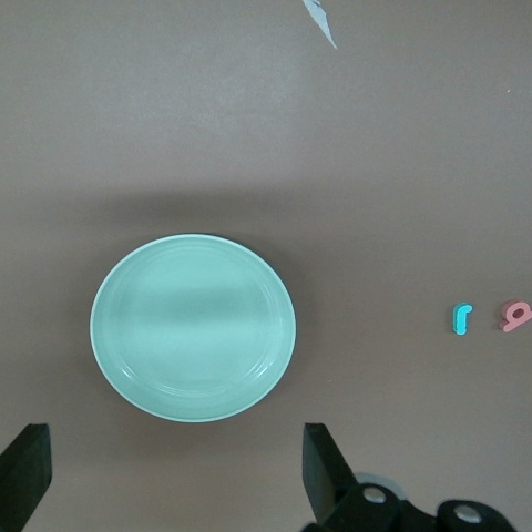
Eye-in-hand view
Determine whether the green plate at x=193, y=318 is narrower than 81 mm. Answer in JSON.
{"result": false}
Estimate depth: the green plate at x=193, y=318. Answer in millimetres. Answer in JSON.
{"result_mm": 433}
